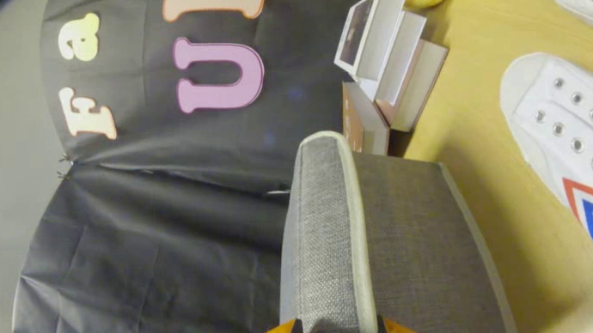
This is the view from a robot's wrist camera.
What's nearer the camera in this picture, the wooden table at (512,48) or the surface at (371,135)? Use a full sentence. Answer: Out of the wooden table at (512,48) and the surface at (371,135), closest to the camera is the wooden table at (512,48).
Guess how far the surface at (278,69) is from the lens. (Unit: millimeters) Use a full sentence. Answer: Along the camera's viewing axis, the surface at (278,69) is 872 mm out.
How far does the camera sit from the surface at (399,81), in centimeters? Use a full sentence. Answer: From the viewpoint of this photo, the surface at (399,81) is 39.3 cm away.
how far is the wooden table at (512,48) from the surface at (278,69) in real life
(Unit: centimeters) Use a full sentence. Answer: The segment joining the surface at (278,69) and the wooden table at (512,48) has a length of 74.4 cm.
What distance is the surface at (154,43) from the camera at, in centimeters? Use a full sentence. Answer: The distance between the lens and the surface at (154,43) is 77.6 cm.
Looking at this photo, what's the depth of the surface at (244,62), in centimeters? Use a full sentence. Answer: Seen from the camera, the surface at (244,62) lies at a depth of 85.2 cm.
